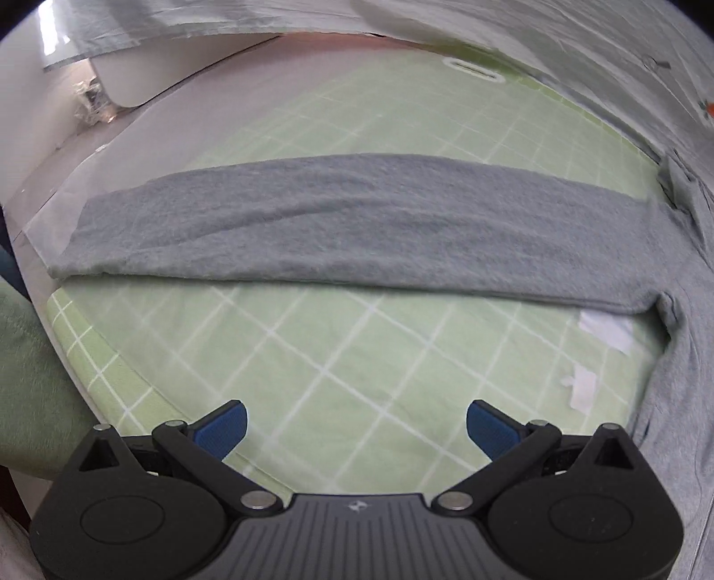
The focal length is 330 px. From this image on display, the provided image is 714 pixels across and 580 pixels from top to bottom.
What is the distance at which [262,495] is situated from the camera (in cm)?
6.2

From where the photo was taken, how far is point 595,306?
0.655 feet

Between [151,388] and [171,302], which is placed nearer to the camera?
[151,388]

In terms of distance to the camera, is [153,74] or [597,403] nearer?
[597,403]

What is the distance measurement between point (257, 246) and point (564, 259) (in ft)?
0.726

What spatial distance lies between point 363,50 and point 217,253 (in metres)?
0.424

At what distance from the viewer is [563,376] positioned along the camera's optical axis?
0.589 feet

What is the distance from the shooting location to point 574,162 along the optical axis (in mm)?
281

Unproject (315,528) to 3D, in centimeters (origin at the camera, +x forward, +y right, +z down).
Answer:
(5.3, -0.8, 3.7)

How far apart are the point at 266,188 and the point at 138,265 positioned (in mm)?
111

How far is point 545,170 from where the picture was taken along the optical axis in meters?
0.266

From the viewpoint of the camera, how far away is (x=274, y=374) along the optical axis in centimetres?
17.6

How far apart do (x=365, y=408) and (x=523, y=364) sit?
0.099m

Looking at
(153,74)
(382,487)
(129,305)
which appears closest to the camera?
(382,487)

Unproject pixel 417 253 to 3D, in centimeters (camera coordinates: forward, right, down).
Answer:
(20.8, 3.9, -4.6)

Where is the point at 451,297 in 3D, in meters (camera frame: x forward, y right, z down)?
(0.200, 0.059, -0.017)

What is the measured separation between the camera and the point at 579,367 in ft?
0.597

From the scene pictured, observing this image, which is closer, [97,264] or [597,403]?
[597,403]

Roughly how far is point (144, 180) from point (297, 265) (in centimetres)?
19.6

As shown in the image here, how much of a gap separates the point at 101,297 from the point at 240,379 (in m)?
0.134

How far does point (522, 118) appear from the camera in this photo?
31.0 cm

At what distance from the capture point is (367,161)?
0.799 feet

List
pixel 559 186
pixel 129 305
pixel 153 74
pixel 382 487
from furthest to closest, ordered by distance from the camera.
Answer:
pixel 153 74 > pixel 559 186 > pixel 129 305 > pixel 382 487
